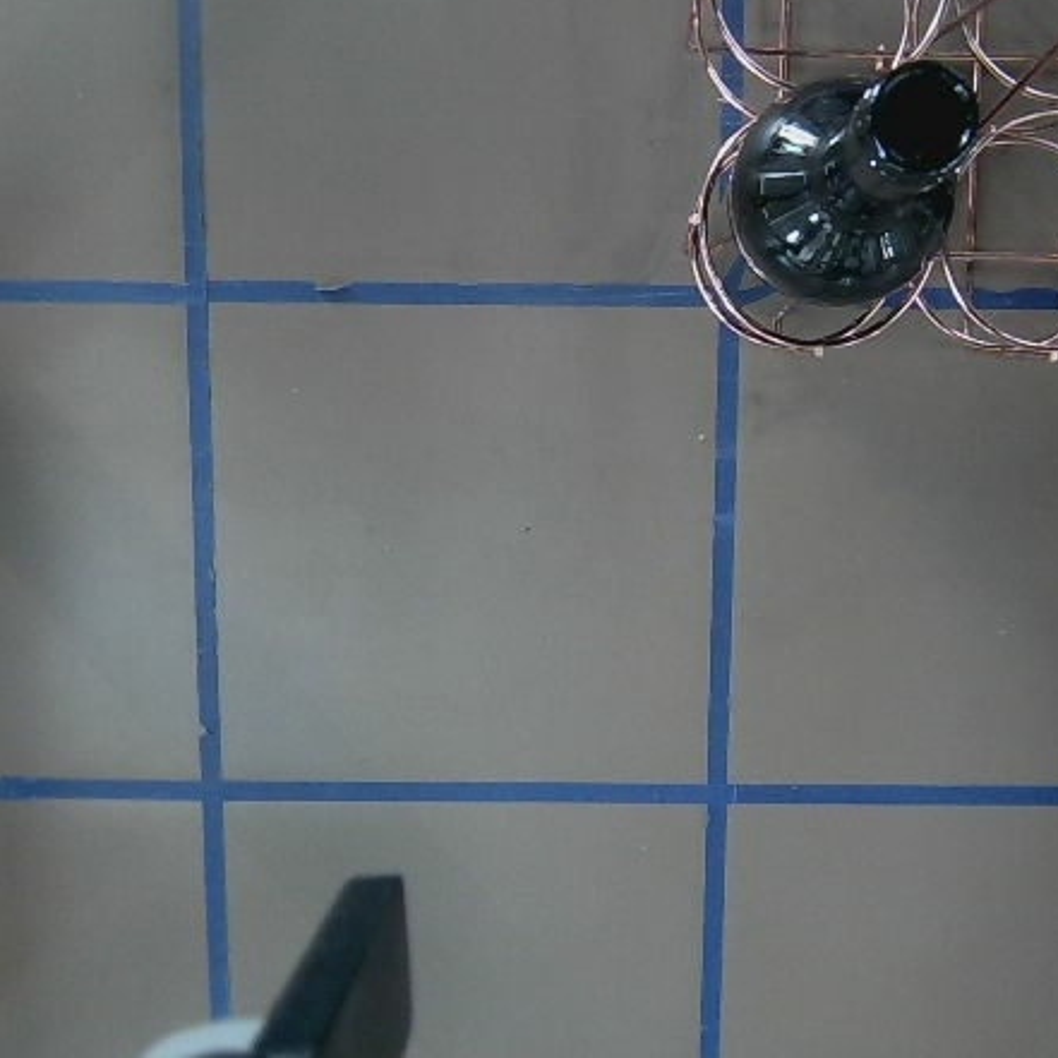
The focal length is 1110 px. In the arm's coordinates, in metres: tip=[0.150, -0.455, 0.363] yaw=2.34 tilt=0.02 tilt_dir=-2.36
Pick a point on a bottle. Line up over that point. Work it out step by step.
Bottle: pixel (850, 164)
Spot straight below the gripper: (684, 550)
Error right in the picture ≈ 0.038 m
Error up in the picture ≈ 0.129 m
Picture right, in the arm's axes = (cos(yaw), sin(yaw)) = (cos(2.34), sin(2.34)) = (-0.696, 0.718)
Picture up, in the arm's axes = (-sin(yaw), cos(yaw)) = (-0.718, -0.696)
Move = error right · picture right + error up · picture up = 0.038 · (-0.696, 0.718) + 0.129 · (-0.718, -0.696) = (-0.119, -0.062) m
Target = tip + move = (0.150, -0.455) + (-0.119, -0.062) = (0.031, -0.517) m
Distance to move = √((-0.119)² + (-0.062)²) = 0.134 m
Lined up before moving (within 0.02 m)? 0.134 ≥ 0.02, so no
